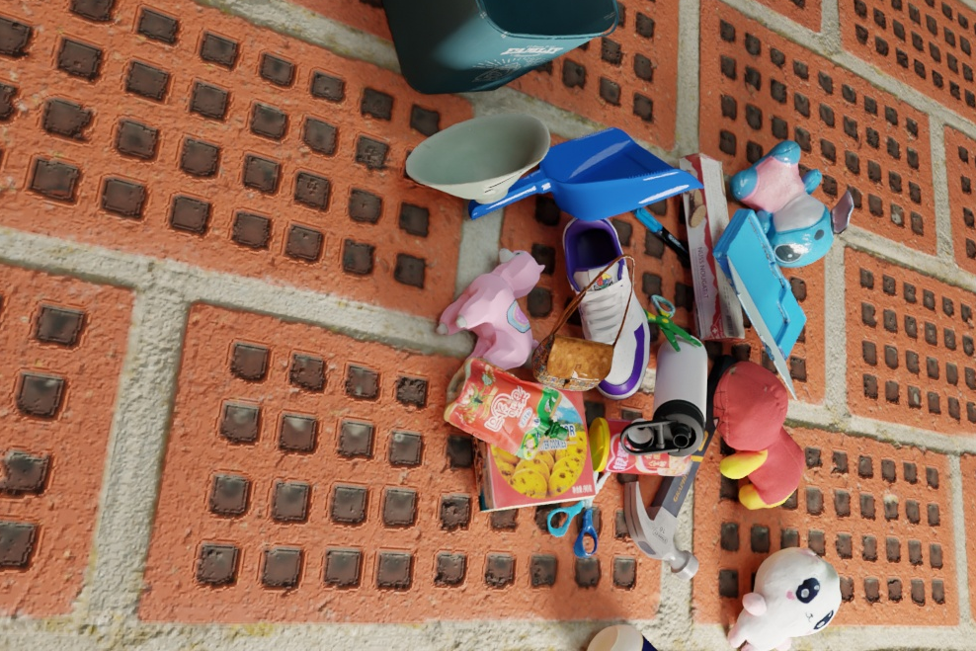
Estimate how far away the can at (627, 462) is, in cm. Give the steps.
Edge pixels: (590, 449), (690, 456)
Physical size parallel to the image plane: about 12.6 cm
Size in the image = sqrt((690 - 590)^2 + (456 - 449)^2) = 100 px
Focal length: about 910 px
Distance = focal length * physical size / size in the image = 910 * 12.6 / 100 = 114.7 cm
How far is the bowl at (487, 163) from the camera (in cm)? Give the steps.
Edge pixels: (408, 176), (549, 130)
Physical size parallel to the image plane: about 17.5 cm
Size in the image = sqrt((549 - 408)^2 + (176 - 130)^2) = 148 px
Distance = focal length * physical size / size in the image = 910 * 17.5 / 148 = 107.6 cm
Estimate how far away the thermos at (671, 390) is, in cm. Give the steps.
Edge pixels: (667, 339), (667, 453)
Physical size parallel to the image plane: about 14.4 cm
Size in the image = 453 - 339 = 114 px
Distance = focal length * physical size / size in the image = 910 * 14.4 / 114 = 114.9 cm
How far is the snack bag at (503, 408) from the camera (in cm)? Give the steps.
Edge pixels: (448, 385), (574, 434)
Physical size parallel to the image plane: about 15.3 cm
Size in the image = sqrt((574 - 448)^2 + (434 - 385)^2) = 135 px
Distance = focal length * physical size / size in the image = 910 * 15.3 / 135 = 103.1 cm
